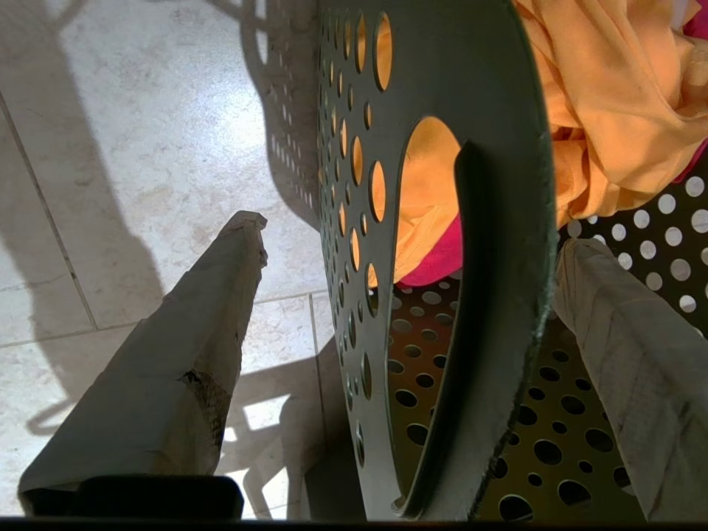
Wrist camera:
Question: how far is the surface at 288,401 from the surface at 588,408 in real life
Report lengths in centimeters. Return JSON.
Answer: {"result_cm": 36.7}

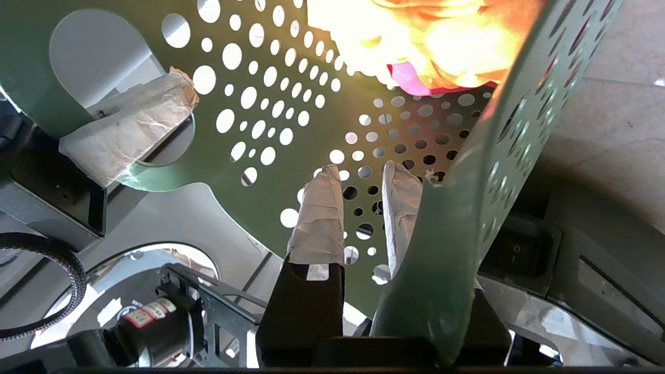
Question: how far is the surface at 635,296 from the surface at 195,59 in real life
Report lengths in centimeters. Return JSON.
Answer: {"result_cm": 41.7}

